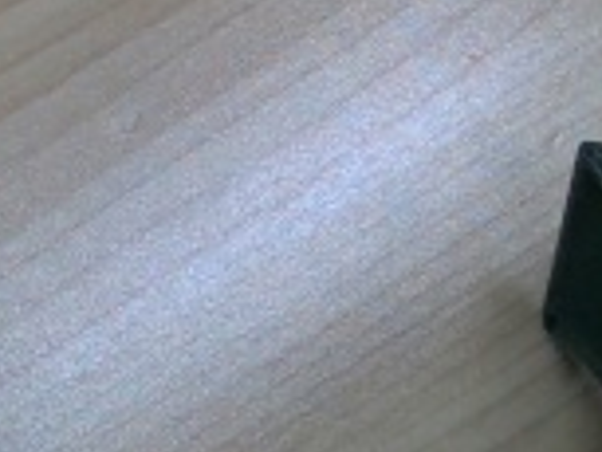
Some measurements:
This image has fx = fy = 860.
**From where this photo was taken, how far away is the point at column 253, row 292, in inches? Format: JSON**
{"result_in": 4.1}

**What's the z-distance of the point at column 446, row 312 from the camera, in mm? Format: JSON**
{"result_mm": 108}

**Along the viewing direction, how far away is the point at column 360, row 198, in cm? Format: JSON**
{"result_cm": 11.2}

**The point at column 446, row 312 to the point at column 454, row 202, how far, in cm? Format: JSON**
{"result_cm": 1.5}

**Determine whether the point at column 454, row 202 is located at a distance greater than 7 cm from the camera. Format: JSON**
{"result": true}

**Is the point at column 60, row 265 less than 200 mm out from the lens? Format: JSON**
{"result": true}

